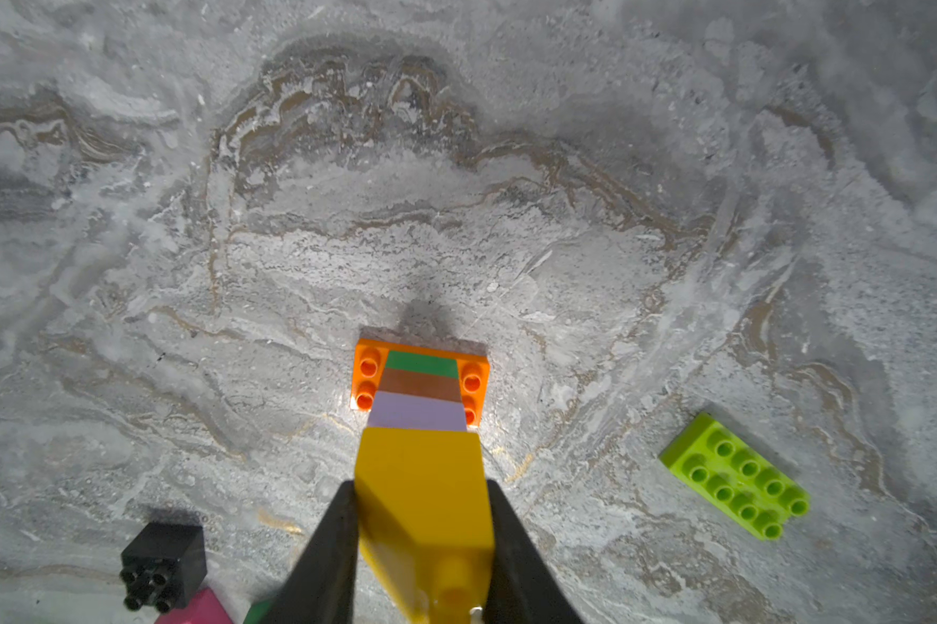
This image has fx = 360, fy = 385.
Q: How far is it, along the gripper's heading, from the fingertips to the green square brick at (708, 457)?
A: Roughly 61 mm.
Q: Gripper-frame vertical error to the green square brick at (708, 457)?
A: Down by 53 mm.
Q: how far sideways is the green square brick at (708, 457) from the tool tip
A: Right by 138 mm.
